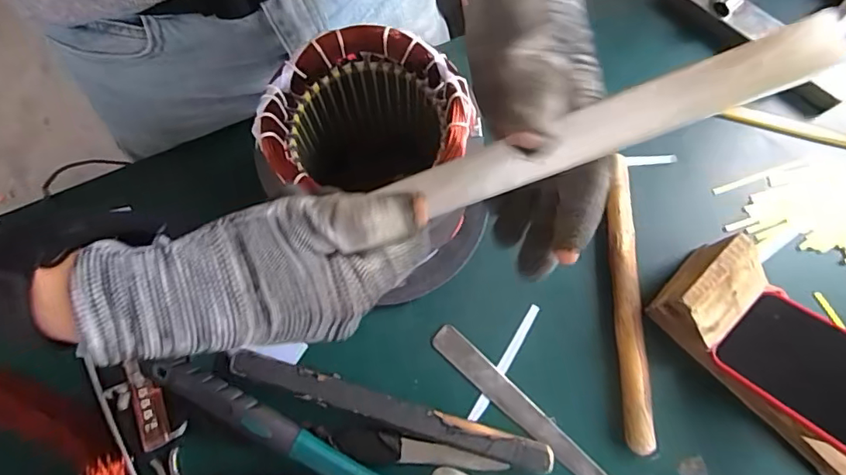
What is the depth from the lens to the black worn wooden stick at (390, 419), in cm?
41.8
